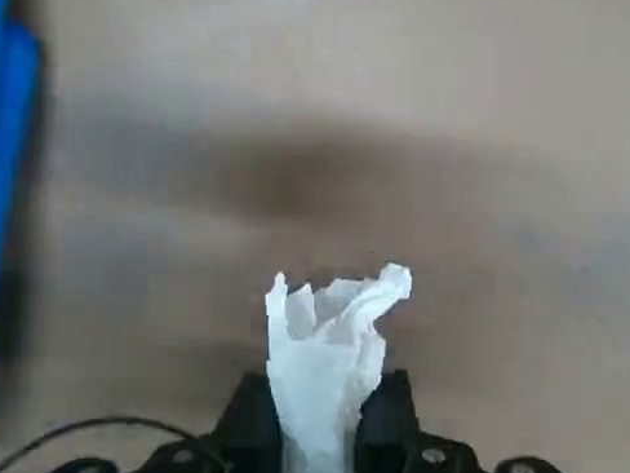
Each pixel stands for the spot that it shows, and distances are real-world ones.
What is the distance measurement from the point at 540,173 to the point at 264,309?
12.3cm

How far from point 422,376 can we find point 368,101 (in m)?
0.117

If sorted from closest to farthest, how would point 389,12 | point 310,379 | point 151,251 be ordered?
point 310,379 < point 389,12 < point 151,251

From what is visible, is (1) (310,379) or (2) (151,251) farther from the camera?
(2) (151,251)

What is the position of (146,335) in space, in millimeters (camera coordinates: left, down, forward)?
(67, 40, 207)

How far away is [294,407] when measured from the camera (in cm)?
13.0

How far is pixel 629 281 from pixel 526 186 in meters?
0.065

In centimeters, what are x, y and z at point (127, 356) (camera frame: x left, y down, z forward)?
(7.6, 4.9, 20.9)

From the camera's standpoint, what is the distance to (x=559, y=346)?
21.0cm

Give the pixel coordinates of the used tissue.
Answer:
[328,344]

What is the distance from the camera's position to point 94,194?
193mm

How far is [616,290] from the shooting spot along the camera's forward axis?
204 mm

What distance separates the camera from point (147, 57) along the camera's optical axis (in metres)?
0.181

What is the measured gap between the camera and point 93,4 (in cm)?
17.7

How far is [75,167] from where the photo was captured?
190mm

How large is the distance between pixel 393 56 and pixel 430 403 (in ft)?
0.478

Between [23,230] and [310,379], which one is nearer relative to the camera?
[310,379]

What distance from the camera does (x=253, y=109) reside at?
0.609 ft
